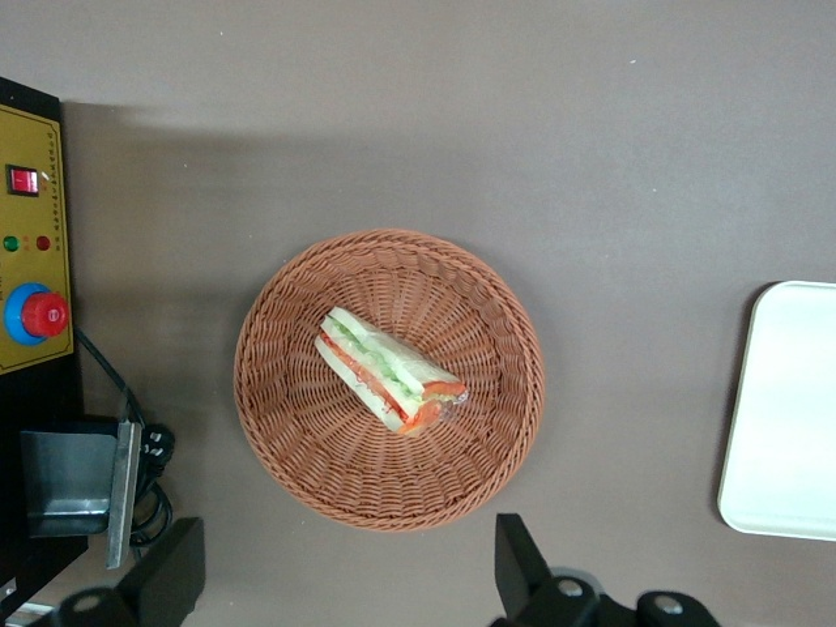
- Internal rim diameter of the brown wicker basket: 10.7 inches
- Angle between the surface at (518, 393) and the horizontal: 64°
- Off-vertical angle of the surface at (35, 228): 4°
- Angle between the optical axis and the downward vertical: 9°
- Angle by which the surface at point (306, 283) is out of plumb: 29°
